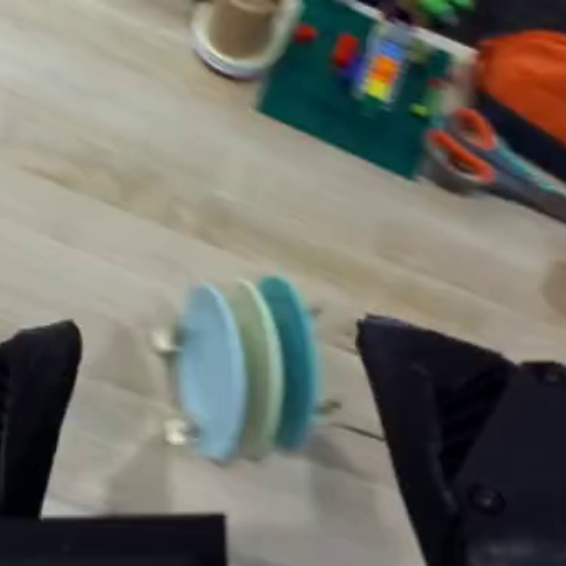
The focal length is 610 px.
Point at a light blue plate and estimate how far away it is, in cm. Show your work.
Position in the image: (211, 362)
Edges: (197, 288), (224, 460)
Span in pixels = sqrt((224 - 197)**2 + (460 - 288)**2) = 174 px
Actual span ~ 11.3 cm
Depth = focal length * actual span / span in pixels = 610 * 11.3 / 174 = 39.6 cm
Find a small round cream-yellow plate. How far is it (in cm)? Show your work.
Position in the image: (259, 332)
Edges: (249, 283), (266, 455)
Span in pixels = sqrt((266 - 249)**2 + (455 - 283)**2) = 173 px
Actual span ~ 10.6 cm
Depth = focal length * actual span / span in pixels = 610 * 10.6 / 173 = 37.4 cm
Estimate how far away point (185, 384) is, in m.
0.44
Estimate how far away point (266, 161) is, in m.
0.54
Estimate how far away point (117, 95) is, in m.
0.54
